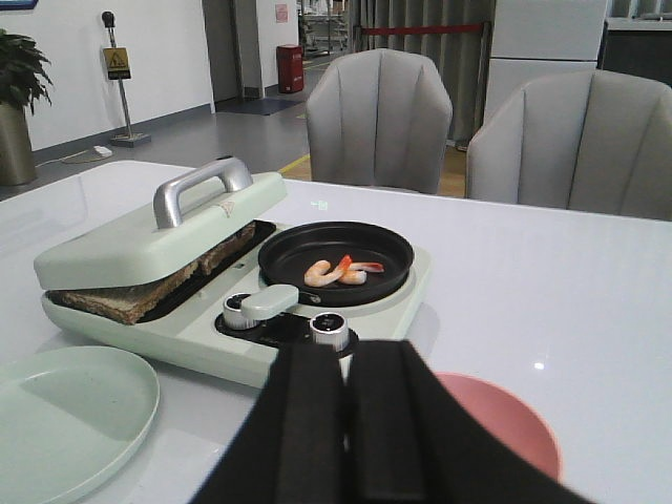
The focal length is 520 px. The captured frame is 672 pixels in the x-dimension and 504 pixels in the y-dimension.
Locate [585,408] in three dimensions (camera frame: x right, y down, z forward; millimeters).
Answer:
(214, 144, 444)

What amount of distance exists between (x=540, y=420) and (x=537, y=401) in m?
0.09

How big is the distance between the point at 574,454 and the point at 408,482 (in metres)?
0.39

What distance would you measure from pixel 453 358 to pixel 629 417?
0.499 ft

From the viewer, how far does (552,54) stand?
2.95 m

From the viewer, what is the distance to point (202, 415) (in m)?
0.44

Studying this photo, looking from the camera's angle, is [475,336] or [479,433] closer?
[479,433]

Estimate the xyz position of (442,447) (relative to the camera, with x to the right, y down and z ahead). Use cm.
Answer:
(1.6, 3.0, 7.4)

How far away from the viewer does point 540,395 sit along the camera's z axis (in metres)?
0.46

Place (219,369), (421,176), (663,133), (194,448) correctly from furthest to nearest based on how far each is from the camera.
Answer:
1. (421,176)
2. (663,133)
3. (219,369)
4. (194,448)

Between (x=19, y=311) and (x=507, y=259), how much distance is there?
60.7 centimetres

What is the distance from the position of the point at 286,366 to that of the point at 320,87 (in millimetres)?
1738

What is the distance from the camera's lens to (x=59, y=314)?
1.649ft

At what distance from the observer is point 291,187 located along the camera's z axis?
98.0 cm

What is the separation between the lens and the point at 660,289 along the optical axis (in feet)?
2.05

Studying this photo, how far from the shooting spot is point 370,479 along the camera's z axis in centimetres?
7.5

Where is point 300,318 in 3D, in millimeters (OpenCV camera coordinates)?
(-29, 71, 467)

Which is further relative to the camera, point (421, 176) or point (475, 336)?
point (421, 176)

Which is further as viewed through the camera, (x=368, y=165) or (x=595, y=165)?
(x=368, y=165)

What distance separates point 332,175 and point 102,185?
37.28 inches

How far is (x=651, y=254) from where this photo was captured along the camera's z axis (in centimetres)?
70.4

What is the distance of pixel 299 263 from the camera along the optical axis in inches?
22.61

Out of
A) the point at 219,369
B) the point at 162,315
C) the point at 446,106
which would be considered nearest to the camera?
the point at 219,369
